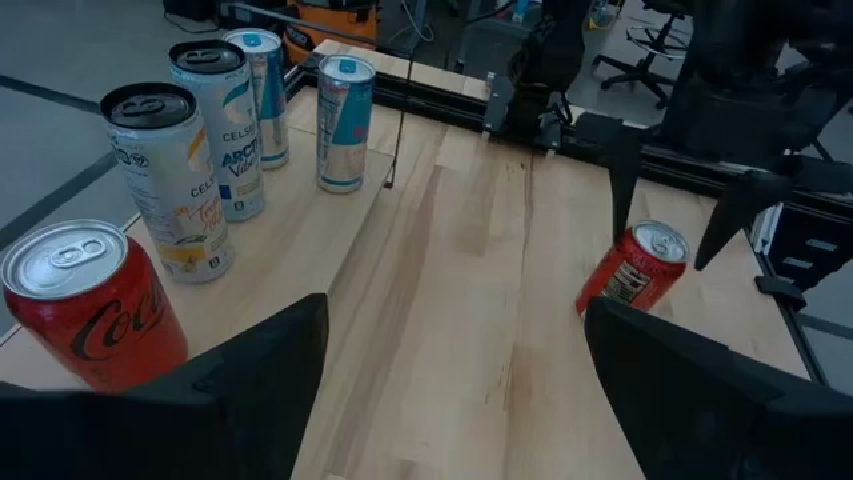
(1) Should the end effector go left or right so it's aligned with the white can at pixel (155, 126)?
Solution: Left.
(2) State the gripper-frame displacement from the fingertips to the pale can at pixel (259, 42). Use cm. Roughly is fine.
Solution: Left 17 centimetres / up 10 centimetres / forward 34 centimetres.
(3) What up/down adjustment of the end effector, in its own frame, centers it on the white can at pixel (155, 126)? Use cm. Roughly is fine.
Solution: Up 3 centimetres.
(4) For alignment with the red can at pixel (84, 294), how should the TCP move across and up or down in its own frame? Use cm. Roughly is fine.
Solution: Left 18 centimetres / down 4 centimetres.
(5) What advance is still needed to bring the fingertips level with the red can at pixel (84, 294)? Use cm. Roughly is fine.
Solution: ~10 centimetres.
